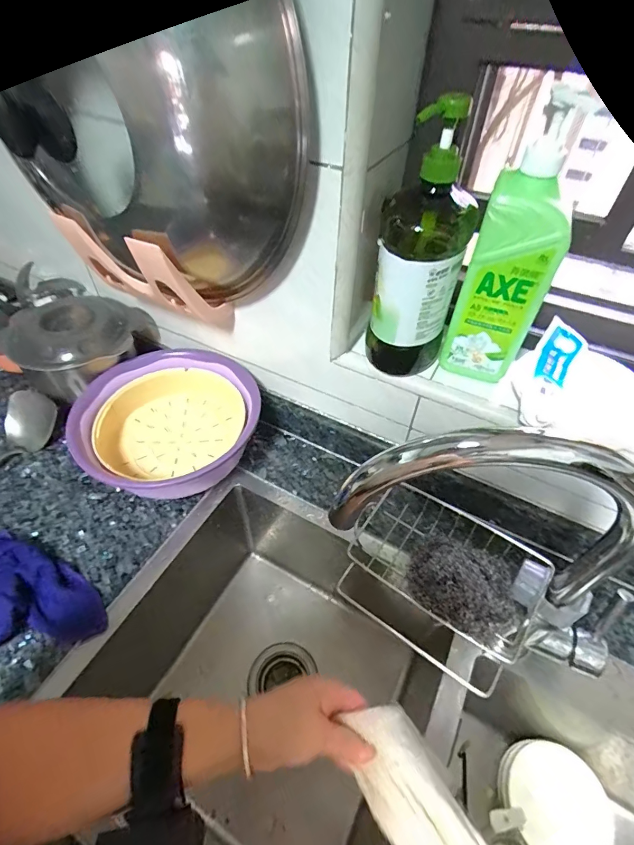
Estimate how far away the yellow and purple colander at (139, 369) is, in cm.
63.7
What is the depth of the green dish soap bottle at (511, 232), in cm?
43.2
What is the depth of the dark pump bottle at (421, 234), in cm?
44.3
